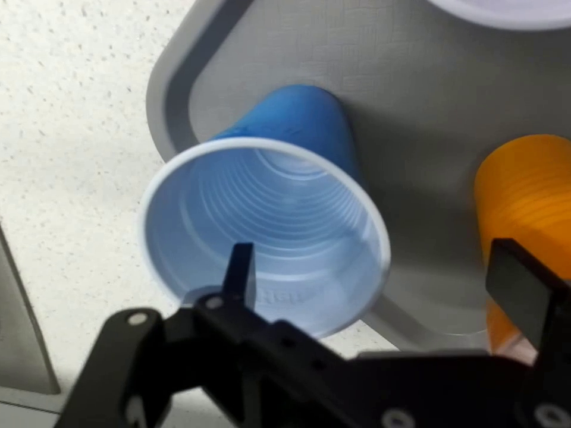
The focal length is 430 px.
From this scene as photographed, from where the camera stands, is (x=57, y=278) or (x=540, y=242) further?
(x=57, y=278)

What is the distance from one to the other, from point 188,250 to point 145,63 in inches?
5.07

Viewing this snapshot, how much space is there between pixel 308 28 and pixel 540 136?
0.135 metres

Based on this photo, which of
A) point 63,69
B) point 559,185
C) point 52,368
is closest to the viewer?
point 559,185

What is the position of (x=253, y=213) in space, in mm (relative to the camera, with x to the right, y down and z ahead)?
(-17, 0, 228)

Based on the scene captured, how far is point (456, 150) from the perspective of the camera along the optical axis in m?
0.247

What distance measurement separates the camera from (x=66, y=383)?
456mm

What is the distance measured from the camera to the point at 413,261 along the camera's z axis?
295 millimetres

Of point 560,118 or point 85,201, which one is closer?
point 560,118

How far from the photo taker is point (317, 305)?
0.187 m

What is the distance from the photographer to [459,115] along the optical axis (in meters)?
0.236

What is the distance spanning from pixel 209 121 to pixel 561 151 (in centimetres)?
18.9

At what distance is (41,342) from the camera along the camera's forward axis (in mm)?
423

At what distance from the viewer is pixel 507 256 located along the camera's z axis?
14.1 centimetres

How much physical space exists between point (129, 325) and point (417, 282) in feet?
0.782

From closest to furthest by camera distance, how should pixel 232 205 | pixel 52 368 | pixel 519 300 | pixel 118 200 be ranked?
pixel 519 300 < pixel 232 205 < pixel 118 200 < pixel 52 368

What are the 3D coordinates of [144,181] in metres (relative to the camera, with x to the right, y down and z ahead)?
(-0.097, -0.023, 0.299)

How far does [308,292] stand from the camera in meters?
0.194

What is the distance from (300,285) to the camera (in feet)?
0.653

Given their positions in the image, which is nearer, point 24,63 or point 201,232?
point 201,232

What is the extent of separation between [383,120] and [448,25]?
57 mm

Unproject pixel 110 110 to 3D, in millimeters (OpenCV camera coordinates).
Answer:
(-110, -65, 273)

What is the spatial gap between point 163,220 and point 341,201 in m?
0.096
